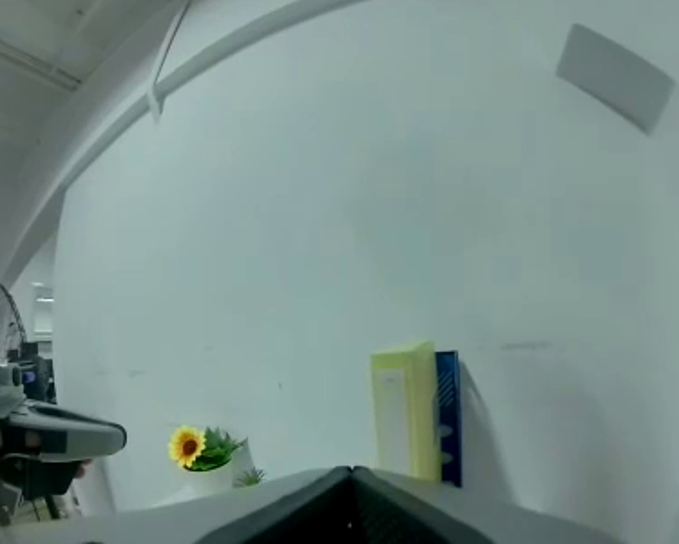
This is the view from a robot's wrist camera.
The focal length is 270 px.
3D distance between the folder at column 406, row 410 and the holder at column 446, row 417: 10.1 in.
camera proximity the folder at column 406, row 410 vs the holder at column 446, row 417: The folder.
camera-to-pixel column 475, row 432 distance: 14.9 in.
